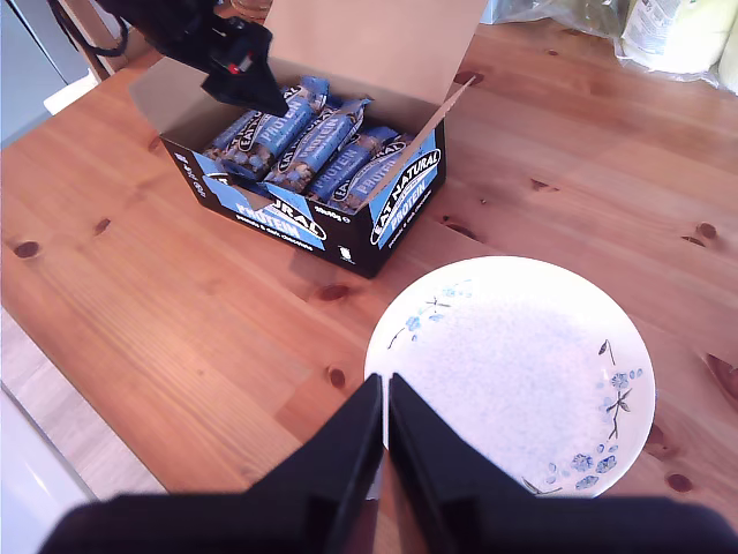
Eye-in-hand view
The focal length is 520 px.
Q1. please estimate depth for the surface at (520,237)
Options: 0.472m | 0.933m
A1. 0.472m

Q2. Camera distance of the surface at (186,263)?
Options: 0.821m | 0.520m
A2. 0.520m

Q3. the depth at the surface at (173,135)?
Options: 1.058m | 0.511m
A3. 0.511m

Q4. Tell me the distance between the camera and the surface at (466,91).
Options: 0.931m | 0.605m | 0.394m
A4. 0.605m

